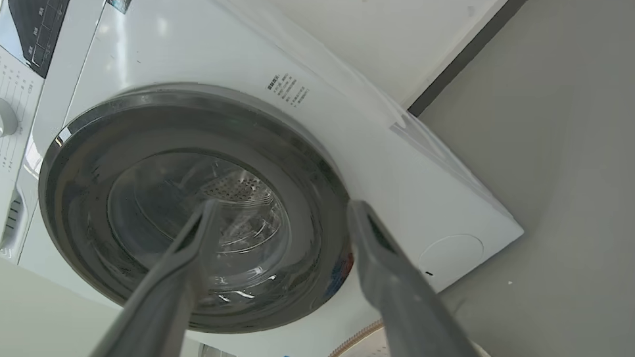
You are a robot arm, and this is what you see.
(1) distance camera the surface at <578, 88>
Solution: 27 inches
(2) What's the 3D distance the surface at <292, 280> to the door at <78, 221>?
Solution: 14 inches
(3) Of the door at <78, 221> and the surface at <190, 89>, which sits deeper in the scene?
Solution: the door at <78, 221>
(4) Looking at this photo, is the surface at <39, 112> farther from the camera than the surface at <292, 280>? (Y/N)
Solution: N
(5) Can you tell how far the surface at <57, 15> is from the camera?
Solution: 14 inches
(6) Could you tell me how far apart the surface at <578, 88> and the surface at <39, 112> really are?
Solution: 37 inches
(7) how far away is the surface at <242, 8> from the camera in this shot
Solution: 16 inches
